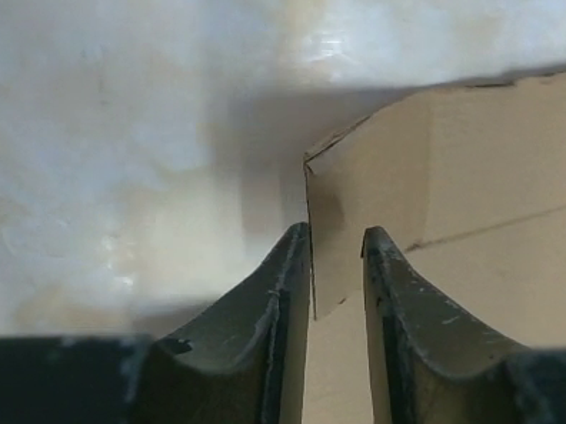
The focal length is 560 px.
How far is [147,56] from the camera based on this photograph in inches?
5.62

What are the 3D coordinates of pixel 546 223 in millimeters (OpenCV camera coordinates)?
(107, 5, 218)

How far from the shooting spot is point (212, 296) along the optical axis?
0.594 ft

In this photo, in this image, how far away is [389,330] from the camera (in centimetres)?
8.2

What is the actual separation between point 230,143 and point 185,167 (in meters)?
0.014

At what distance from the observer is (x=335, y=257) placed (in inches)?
7.18

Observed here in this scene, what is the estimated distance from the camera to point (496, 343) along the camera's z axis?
0.247 ft

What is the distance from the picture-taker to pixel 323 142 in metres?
0.169

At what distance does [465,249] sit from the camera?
0.207 meters

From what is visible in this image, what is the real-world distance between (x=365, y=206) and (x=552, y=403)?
15.0 cm

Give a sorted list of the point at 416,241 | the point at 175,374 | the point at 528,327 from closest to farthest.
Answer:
the point at 175,374
the point at 416,241
the point at 528,327

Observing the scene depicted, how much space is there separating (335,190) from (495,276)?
0.090 meters

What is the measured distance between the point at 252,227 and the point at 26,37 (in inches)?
3.14

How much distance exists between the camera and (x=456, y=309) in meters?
0.091

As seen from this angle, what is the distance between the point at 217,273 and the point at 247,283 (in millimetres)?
73

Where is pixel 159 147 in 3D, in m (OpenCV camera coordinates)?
(-0.033, -0.018, 0.154)

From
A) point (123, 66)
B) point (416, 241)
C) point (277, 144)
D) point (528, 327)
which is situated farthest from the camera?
point (528, 327)

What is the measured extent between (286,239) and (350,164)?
46 mm

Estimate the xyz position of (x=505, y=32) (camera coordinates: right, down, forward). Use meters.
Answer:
(0.073, -0.059, 0.173)

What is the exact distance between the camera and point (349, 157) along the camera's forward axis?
17.1cm

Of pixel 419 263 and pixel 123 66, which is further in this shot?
pixel 419 263

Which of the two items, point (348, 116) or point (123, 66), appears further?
point (348, 116)

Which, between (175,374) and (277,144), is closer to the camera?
(175,374)
